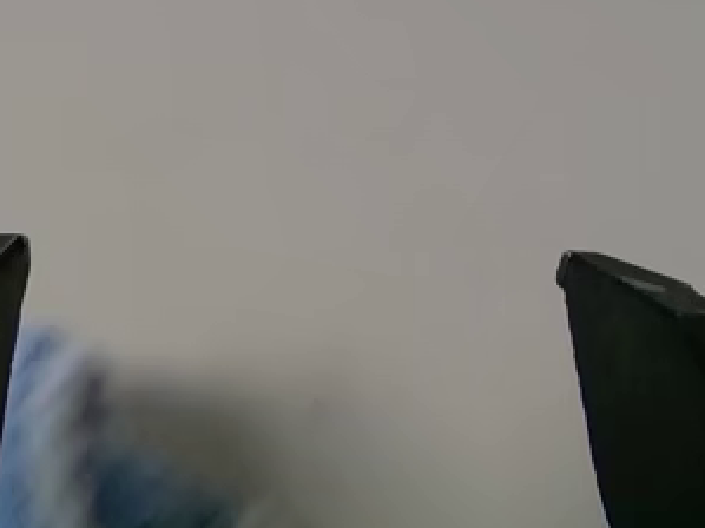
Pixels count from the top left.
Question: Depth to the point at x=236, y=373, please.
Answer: 17.8 centimetres.

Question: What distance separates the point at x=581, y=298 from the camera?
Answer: 12.3 centimetres.

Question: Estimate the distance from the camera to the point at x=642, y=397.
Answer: 10.6 centimetres.

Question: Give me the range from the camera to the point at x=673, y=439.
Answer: 9.9 centimetres.

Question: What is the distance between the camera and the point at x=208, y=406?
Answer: 17.6 centimetres.

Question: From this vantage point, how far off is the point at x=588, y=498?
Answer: 15.6 centimetres.

